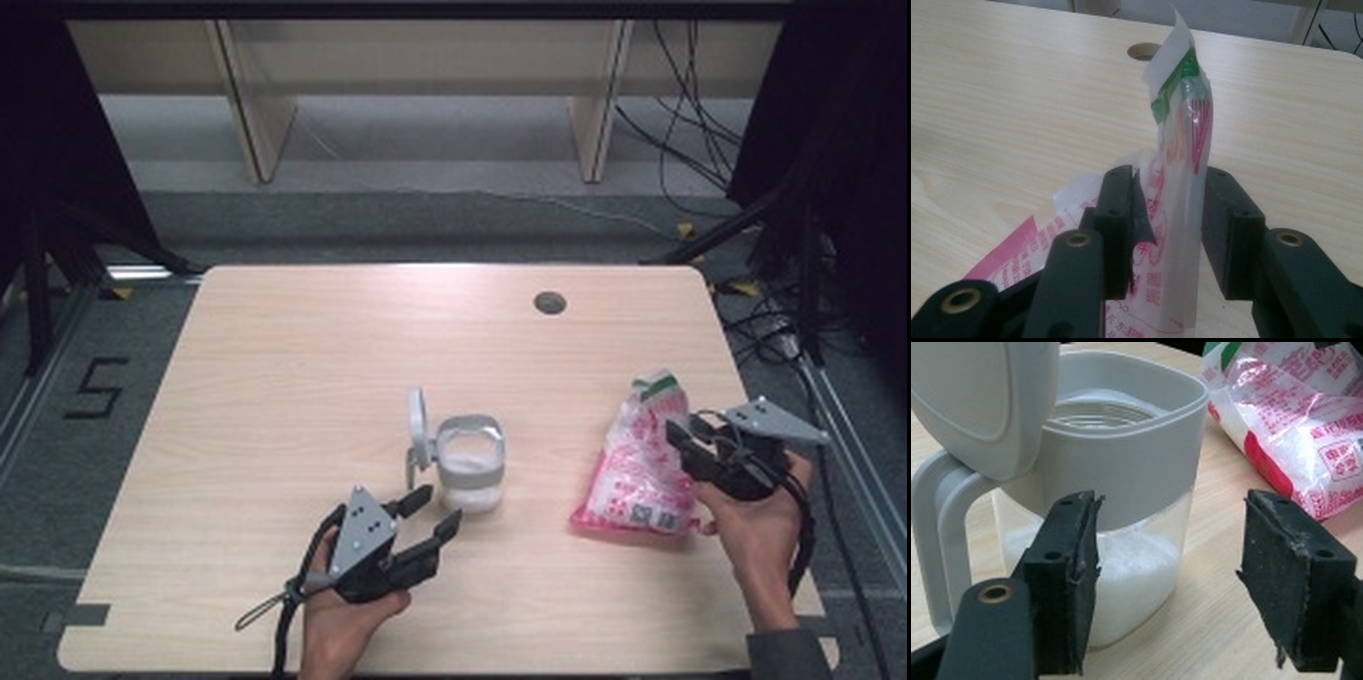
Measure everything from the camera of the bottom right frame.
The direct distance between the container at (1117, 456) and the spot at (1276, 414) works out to eight inches.
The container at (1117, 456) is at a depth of five inches.
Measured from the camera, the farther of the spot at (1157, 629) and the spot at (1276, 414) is the spot at (1276, 414).
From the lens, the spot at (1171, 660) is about seven inches away.
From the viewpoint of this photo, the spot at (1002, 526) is seven inches away.
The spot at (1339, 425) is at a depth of eleven inches.
